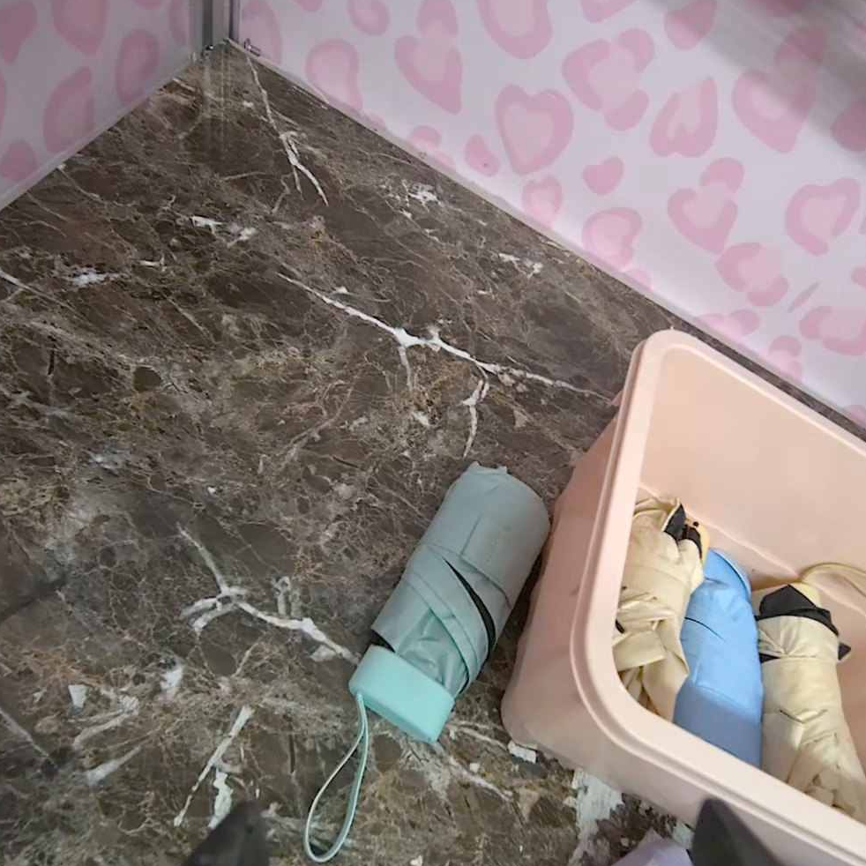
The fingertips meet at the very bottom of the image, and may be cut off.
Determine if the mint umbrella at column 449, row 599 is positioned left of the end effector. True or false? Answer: True
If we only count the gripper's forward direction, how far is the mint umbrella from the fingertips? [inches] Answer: 8.2 inches
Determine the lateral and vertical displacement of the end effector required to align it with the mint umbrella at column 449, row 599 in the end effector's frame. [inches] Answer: Left by 0.6 inches and down by 4.3 inches
